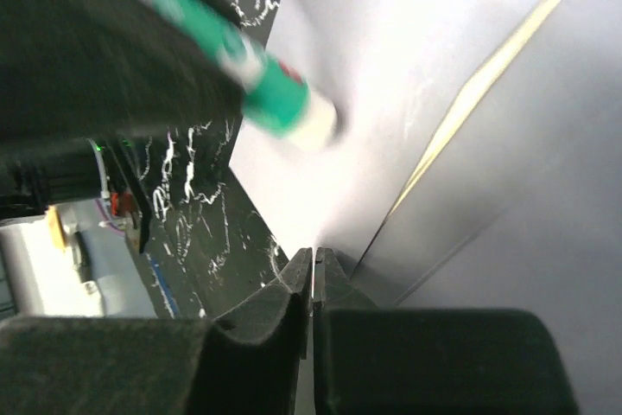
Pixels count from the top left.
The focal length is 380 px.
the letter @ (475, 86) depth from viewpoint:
93 millimetres
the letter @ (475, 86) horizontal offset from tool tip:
44 millimetres to the right
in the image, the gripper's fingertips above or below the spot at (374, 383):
above
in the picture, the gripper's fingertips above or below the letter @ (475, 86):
below
